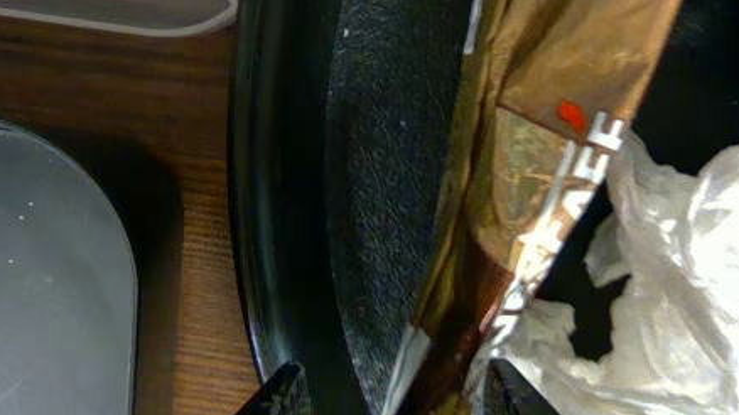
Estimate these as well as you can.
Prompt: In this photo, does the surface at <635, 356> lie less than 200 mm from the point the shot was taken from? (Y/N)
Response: Y

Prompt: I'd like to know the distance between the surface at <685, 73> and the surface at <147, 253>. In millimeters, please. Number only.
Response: 132

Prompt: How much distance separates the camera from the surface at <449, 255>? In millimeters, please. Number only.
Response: 99

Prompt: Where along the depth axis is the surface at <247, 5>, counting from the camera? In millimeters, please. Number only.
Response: 100

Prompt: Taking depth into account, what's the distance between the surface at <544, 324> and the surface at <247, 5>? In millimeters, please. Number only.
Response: 85

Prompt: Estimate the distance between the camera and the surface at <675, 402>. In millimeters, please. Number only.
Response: 91

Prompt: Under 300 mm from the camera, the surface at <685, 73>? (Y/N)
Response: Y

